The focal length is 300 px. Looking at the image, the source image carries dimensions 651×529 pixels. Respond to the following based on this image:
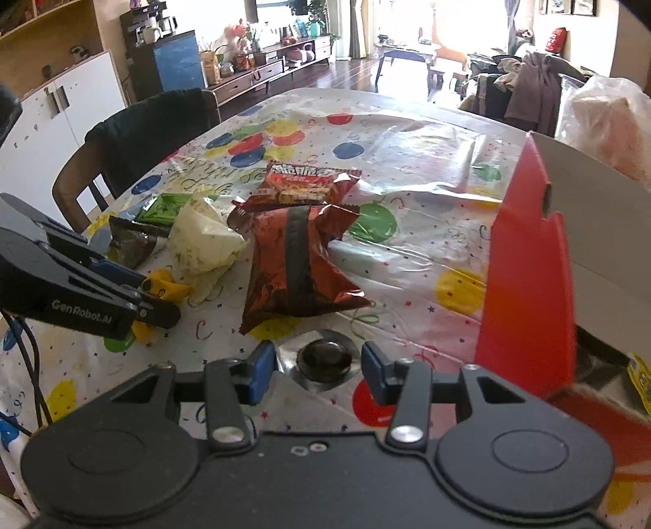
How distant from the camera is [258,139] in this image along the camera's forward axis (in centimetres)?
38.4

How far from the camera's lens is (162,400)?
0.217 ft

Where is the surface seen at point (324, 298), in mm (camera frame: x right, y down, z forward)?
(3, 13, 181)

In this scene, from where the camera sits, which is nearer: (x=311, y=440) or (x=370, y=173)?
(x=311, y=440)

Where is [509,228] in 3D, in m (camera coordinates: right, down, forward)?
(0.140, -0.036, 0.190)

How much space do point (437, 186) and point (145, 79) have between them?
2.337m

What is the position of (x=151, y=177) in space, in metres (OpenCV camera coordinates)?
(-0.231, -0.139, 0.357)

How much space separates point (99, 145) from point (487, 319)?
70.4 cm

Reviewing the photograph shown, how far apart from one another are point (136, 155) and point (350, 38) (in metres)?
4.678

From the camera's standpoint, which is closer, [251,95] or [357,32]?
[251,95]

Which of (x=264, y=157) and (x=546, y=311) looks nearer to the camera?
(x=546, y=311)

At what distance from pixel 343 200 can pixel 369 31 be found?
4.996 metres

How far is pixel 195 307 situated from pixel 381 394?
0.550ft

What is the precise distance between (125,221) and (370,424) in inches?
9.94

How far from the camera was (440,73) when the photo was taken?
2904mm

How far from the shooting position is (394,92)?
2792mm

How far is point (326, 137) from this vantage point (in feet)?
1.259

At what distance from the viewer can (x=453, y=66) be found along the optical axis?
3078mm

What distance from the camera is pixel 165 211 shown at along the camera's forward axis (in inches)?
10.63

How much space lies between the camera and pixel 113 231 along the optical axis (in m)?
0.231

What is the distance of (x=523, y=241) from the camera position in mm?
151

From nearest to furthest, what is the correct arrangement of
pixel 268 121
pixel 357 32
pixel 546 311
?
1. pixel 546 311
2. pixel 268 121
3. pixel 357 32

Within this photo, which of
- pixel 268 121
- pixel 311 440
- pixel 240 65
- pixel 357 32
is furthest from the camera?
pixel 357 32
